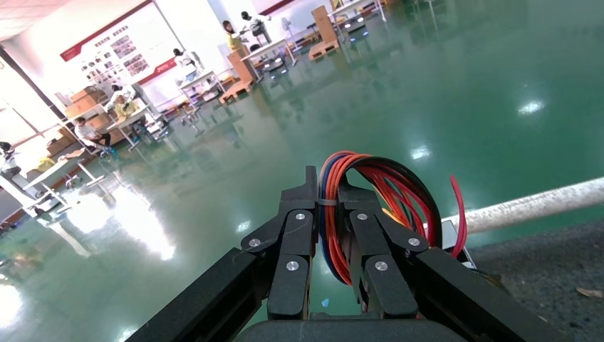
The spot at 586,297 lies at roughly 32.8 centimeters from the camera.
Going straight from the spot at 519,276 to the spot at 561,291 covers 4.0 centimeters.
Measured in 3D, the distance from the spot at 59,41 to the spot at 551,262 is 851.5 centimeters.
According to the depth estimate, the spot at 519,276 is 37.2 centimeters from the camera.
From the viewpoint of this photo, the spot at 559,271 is 35.7 centimeters away.
